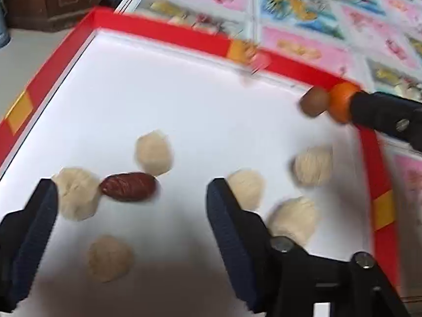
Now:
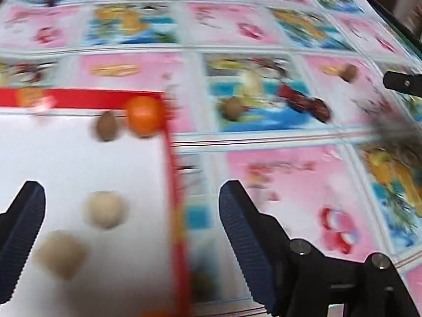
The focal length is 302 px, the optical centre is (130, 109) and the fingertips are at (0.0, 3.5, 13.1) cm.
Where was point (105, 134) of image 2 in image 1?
[315, 109]
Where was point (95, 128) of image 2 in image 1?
[301, 101]
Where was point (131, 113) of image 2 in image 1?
[334, 96]
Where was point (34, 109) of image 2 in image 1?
[241, 65]
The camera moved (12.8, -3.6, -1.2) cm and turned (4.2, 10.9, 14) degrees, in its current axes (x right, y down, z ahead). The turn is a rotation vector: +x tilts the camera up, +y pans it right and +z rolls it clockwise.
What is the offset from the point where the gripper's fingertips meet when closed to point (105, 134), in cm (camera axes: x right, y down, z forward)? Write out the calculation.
Match in image 1: (315, 109)
Lens distortion: too large to triangulate
Estimated depth: about 25.3 cm
Right of the camera = (x - centre x) * depth / focal length = (105 - 130) * 25.3 / 302 = -2.1 cm
Down from the camera = (y - centre y) * depth / focal length = (134 - 109) * 25.3 / 302 = 2.1 cm
From the fingertips = (right, down, depth) - fingertips = (-2.1, 2.1, 25.3) - (0.0, 3.5, 13.1) = (-2.1, -1.4, 12.2) cm
Would closing now pinch that exact spot? no
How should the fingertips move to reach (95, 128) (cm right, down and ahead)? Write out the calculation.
Match in image 1: (301, 101)
Lens distortion: too large to triangulate
Estimated depth: about 25.4 cm
Right of the camera = (x - centre x) * depth / focal length = (95 - 130) * 25.4 / 302 = -2.9 cm
Down from the camera = (y - centre y) * depth / focal length = (128 - 109) * 25.4 / 302 = 1.6 cm
From the fingertips = (right, down, depth) - fingertips = (-2.9, 1.6, 25.4) - (0.0, 3.5, 13.1) = (-2.9, -1.9, 12.3) cm
Would closing now pinch that exact spot? no
